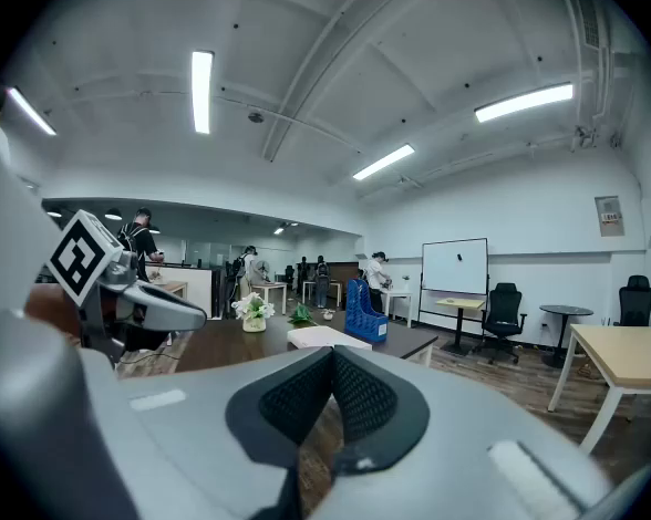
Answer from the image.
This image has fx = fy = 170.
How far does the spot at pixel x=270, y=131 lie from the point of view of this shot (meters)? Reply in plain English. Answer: The spot at pixel x=270, y=131 sits 2.38 meters from the camera.
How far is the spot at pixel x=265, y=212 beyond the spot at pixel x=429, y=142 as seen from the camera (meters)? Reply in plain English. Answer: How much farther the spot at pixel x=265, y=212 is than the spot at pixel x=429, y=142 from the camera: 1.09 meters.
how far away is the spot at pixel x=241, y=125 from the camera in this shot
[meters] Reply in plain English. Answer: In camera coordinates, the spot at pixel x=241, y=125 has a depth of 2.33 meters.
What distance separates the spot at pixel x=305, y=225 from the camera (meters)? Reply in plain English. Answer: From where the picture was taken, the spot at pixel x=305, y=225 is about 3.81 meters away.
